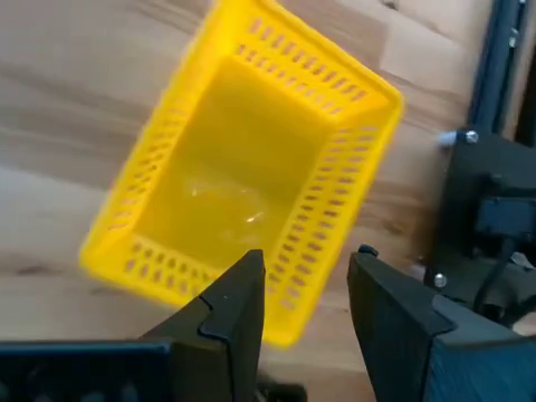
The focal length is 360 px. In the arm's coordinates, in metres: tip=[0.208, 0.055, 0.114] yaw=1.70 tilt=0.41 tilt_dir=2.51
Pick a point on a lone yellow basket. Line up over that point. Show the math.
Lone yellow basket: pixel (245, 212)
Where the gripper would land: (232, 217)
Gap right in the picture ≈ 0.008 m
Gap up in the picture ≈ 0.003 m
Picture right, in the arm's axes = (cos(yaw), sin(yaw)) = (cos(1.70), sin(1.70)) = (-0.129, 0.992)
Picture up, in the arm's axes = (-sin(yaw), cos(yaw)) = (-0.992, -0.129)
Move = gap right * picture right + gap up * picture up = 0.008 * (-0.129, 0.992) + 0.003 * (-0.992, -0.129) = (-0.004, 0.008) m
Target = tip + move = (0.208, 0.055) + (-0.004, 0.008) = (0.204, 0.063) m
Distance to move = sqrt((-0.004)^2 + 0.008^2) = 0.009 m
Lined up to begin with (within 0.02 m)? 0.009 < 0.02, so yes
